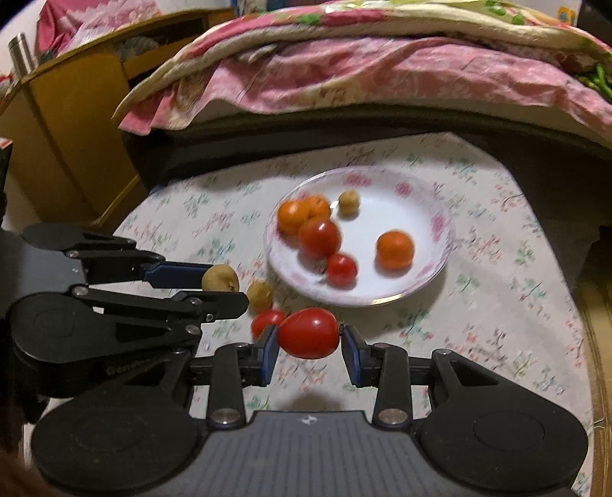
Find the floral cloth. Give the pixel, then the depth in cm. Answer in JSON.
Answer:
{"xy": [497, 306], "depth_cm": 22.0}

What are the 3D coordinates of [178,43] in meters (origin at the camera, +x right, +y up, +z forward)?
(-0.545, 0.921, 0.815)

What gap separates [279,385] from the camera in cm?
21.9

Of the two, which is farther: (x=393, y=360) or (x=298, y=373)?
(x=298, y=373)

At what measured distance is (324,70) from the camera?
0.315 metres

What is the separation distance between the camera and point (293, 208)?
28.3 centimetres

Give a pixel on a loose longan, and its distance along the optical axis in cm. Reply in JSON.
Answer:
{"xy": [259, 294], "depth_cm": 25.4}

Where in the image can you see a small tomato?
(267, 320)

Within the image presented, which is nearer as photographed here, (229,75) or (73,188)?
(229,75)

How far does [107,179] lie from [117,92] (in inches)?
11.63

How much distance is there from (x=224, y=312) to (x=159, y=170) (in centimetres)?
41.1

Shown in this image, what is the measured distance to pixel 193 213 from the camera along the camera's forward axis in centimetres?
38.0

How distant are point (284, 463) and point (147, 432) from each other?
29 millimetres

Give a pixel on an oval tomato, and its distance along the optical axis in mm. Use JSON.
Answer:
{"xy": [308, 333], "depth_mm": 135}

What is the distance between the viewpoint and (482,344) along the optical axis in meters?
0.204

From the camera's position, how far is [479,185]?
318 millimetres

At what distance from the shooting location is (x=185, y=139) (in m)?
0.424

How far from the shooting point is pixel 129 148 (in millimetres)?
403

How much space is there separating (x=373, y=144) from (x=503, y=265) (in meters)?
0.240

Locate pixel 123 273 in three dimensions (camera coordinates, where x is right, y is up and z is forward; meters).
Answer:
(-0.118, -0.005, 0.154)

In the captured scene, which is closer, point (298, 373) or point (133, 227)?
point (298, 373)
